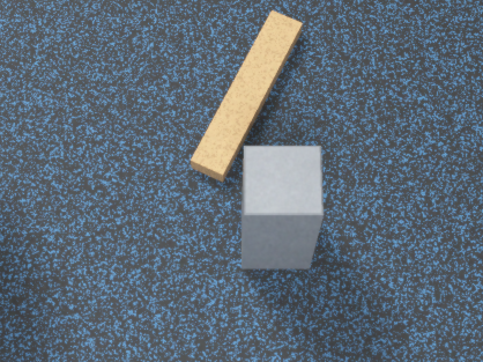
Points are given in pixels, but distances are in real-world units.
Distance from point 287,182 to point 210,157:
9.1 centimetres
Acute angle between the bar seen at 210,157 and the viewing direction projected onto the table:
24°
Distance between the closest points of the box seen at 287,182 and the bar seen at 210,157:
1.7 centimetres
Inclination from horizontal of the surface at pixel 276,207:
2°
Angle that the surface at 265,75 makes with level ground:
1°
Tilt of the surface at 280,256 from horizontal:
90°
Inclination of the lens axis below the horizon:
69°
